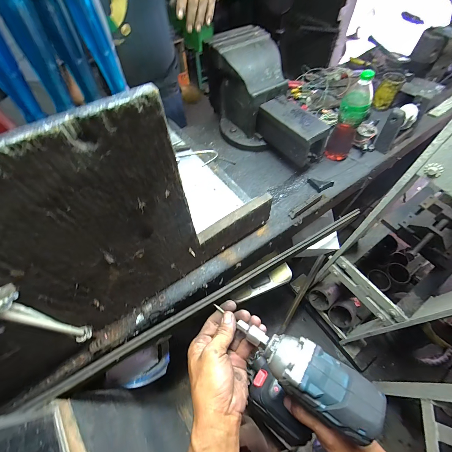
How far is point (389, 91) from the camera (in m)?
0.885
